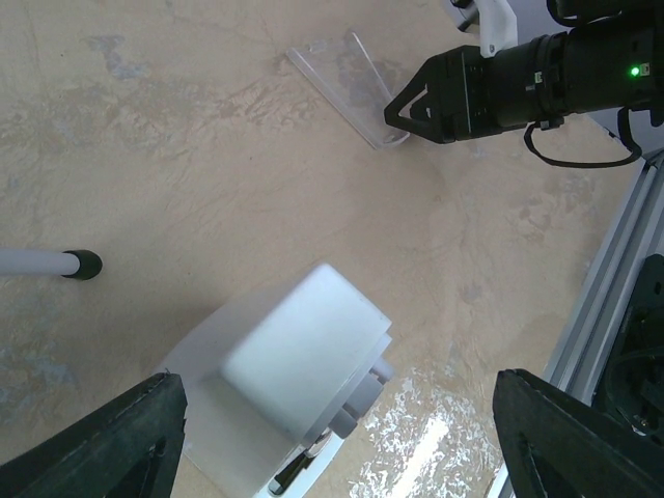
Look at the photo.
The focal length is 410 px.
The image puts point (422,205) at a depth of 37.4 cm.
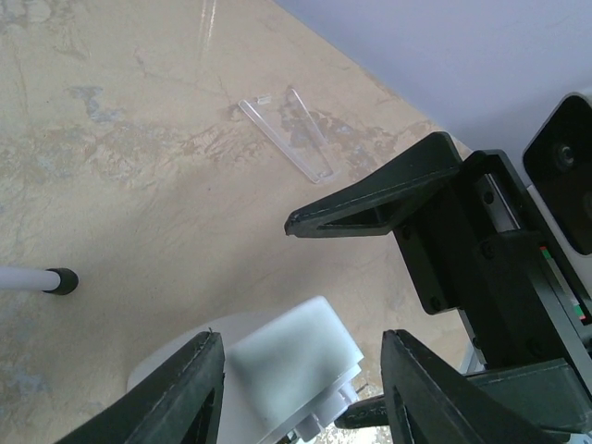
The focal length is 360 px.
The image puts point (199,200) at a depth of 35.2 cm.
